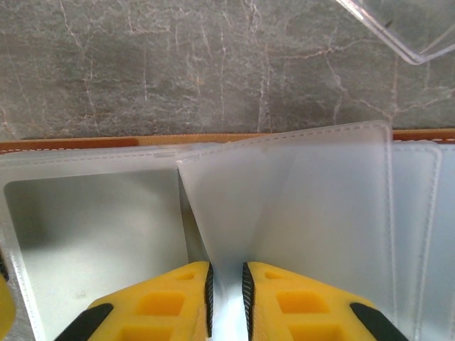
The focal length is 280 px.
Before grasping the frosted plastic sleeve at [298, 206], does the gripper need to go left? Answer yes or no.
no
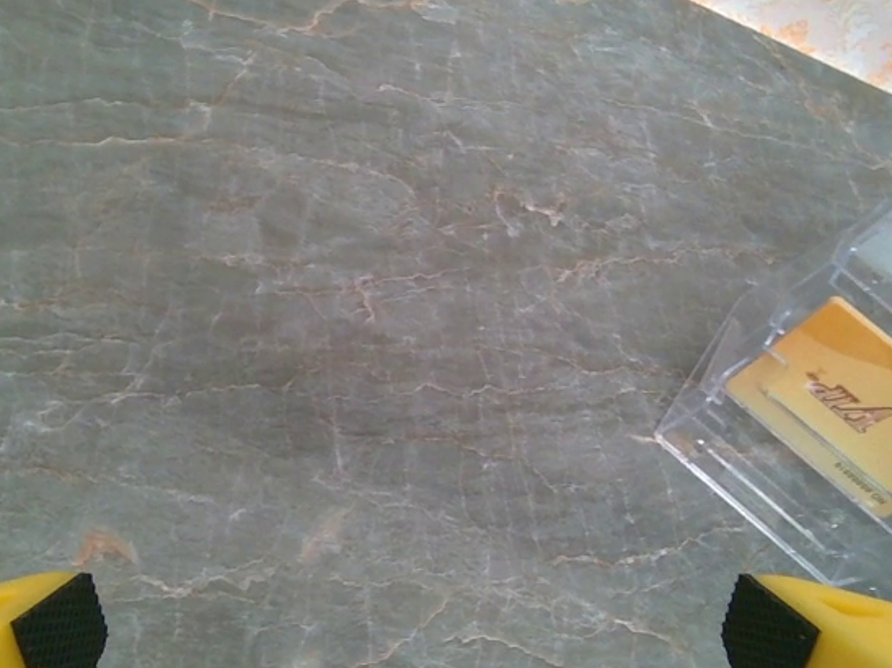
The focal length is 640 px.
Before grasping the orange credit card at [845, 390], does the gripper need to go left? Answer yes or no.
no
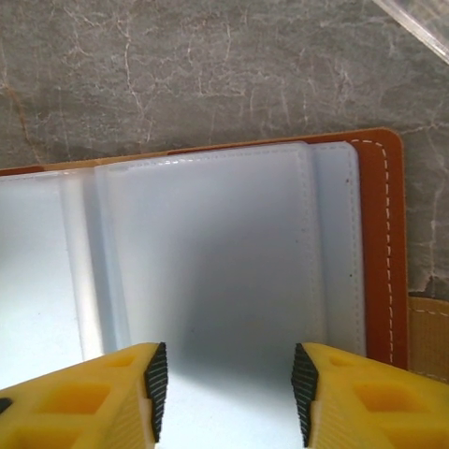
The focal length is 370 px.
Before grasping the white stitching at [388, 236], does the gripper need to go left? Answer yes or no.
no
